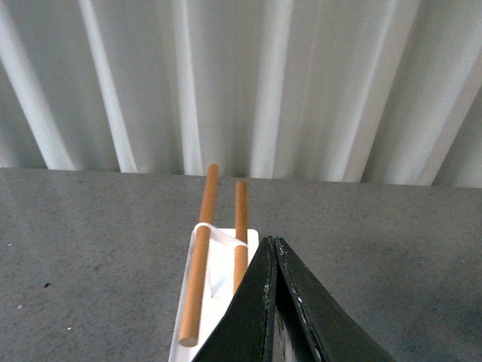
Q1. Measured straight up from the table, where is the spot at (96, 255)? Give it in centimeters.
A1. approx. 0.0cm

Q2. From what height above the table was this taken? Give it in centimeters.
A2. approx. 34.2cm

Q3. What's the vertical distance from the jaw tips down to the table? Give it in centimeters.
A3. approx. 26.8cm

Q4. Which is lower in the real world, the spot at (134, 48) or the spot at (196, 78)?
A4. the spot at (196, 78)

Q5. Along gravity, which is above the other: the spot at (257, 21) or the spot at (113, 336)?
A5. the spot at (257, 21)

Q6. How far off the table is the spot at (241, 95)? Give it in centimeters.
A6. approx. 17.2cm

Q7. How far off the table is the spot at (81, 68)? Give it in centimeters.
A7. approx. 20.7cm

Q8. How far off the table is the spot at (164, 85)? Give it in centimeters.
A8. approx. 18.0cm

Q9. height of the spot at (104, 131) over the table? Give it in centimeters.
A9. approx. 8.1cm

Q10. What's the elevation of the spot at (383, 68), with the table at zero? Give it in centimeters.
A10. approx. 23.9cm

